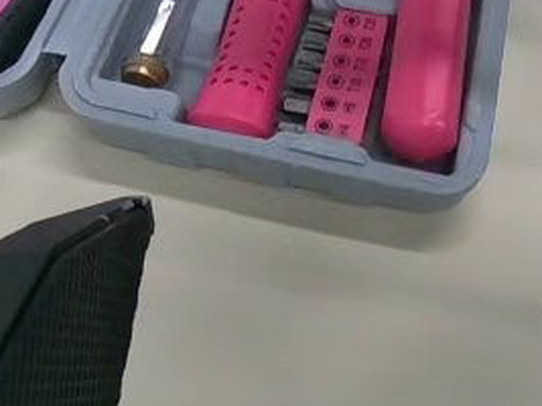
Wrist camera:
**what is distance between the point at x=303, y=327 and the pink bit holder at x=350, y=61
Give it in millimetres.**
77 millimetres

**I'd like to know the distance between the point at x=210, y=232 and the point at x=114, y=39. Give it in millimetres.**
63 millimetres

**Quick one: depth of the pink bit holder at x=350, y=61 in millimetres?**
229 millimetres

**What distance separates the point at x=362, y=15 from the camera in millimetres?**
237 millimetres

**Judging from the image, how far is the point at x=362, y=15 from the point at x=96, y=70 in millimetres?**
79 millimetres

**How far is the point at x=303, y=327 from me, looking through this camera in millimetres?**
209 millimetres

